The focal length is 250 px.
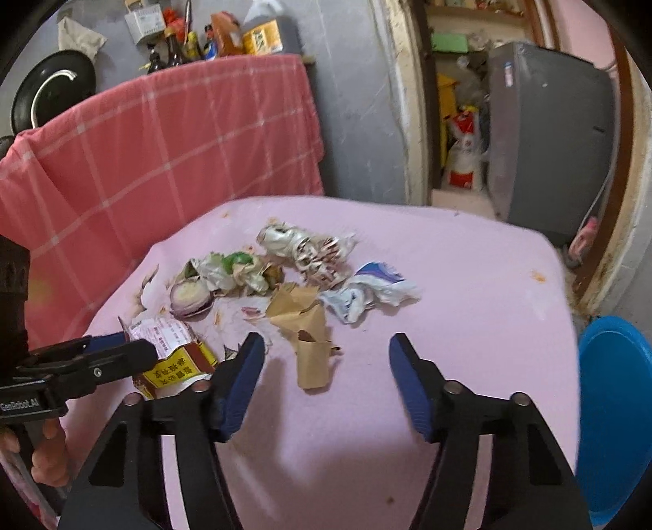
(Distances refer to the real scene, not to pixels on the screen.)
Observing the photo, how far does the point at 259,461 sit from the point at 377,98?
2.176 feet

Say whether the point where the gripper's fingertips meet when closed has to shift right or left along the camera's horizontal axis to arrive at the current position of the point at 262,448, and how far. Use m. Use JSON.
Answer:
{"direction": "left", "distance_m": 0.030}

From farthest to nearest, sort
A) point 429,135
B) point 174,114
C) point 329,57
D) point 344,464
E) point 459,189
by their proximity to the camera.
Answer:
point 459,189, point 429,135, point 329,57, point 174,114, point 344,464

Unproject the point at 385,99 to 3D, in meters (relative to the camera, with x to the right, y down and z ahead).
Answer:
(0.149, -0.412, 0.483)

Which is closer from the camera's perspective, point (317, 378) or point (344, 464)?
point (344, 464)

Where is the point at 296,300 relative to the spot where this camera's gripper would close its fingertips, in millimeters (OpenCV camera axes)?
(-17, -20, 12)

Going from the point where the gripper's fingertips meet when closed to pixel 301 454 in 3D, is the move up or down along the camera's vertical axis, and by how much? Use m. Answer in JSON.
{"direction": "down", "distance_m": 0.046}

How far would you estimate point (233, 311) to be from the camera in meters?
0.173

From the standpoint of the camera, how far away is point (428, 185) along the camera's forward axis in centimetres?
64.5

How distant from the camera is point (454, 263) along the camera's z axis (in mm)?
169

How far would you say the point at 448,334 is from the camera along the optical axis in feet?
0.417

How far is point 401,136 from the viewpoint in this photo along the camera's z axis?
1.750 feet

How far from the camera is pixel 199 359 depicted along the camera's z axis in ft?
0.422

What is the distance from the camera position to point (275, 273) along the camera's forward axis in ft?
0.633

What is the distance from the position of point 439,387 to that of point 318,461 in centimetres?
6.3

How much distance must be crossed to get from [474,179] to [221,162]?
1406 millimetres

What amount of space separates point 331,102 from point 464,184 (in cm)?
108.9

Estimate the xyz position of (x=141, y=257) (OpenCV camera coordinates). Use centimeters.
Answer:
(-26.2, -2.1, 29.1)

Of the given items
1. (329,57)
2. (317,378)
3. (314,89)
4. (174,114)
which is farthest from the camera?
(314,89)

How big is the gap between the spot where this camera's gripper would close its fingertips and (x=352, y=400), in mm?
35

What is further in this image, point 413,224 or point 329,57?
point 329,57

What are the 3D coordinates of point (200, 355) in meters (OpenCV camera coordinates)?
(-0.073, 0.049, 0.130)

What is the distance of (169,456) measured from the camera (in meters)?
0.091

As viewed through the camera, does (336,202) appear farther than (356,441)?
Yes

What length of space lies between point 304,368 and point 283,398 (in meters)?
0.023

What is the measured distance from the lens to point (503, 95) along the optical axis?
633 millimetres

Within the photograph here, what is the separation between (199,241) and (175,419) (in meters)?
0.239
